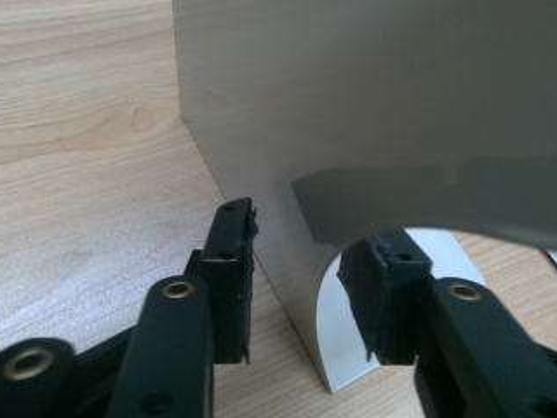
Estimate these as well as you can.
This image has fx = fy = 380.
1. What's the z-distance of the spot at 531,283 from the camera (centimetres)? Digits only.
16.7
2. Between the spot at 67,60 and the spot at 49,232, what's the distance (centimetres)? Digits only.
9.5
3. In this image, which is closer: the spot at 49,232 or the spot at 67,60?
spot at 49,232
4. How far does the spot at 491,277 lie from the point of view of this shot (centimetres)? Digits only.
16.4
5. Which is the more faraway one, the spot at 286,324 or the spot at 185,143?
spot at 185,143
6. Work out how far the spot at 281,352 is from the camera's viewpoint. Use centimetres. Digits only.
13.3
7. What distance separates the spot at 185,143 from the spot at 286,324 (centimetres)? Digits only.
9.0
